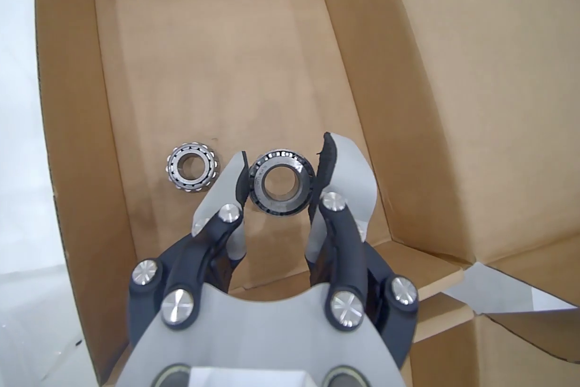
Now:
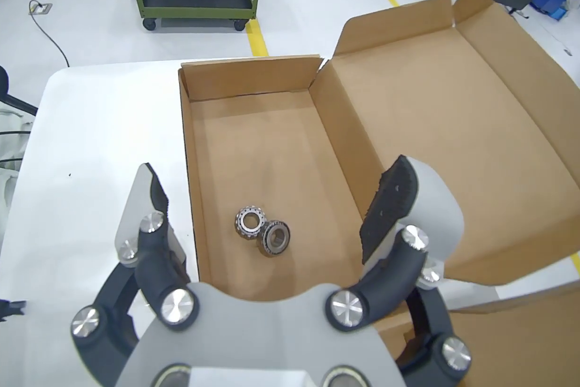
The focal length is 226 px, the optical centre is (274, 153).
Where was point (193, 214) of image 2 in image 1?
[57, 166]
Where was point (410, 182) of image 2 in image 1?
on the gripper
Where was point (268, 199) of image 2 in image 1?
[225, 129]
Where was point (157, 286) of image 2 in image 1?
on the gripper
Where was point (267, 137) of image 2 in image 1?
[225, 20]
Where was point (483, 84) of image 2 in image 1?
out of view
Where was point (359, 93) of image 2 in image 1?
out of view
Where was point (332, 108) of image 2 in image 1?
out of view
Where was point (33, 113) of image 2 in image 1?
out of view
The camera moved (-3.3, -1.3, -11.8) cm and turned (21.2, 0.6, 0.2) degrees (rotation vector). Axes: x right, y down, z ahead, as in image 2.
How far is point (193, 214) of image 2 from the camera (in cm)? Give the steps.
Same point in image 1: (57, 166)
Lens distortion: too large to triangulate
Depth ≈ 21.5 cm
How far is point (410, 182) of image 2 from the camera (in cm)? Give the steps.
Same point in image 1: it moves with the camera, so can't triangulate
Depth ≈ 8.6 cm
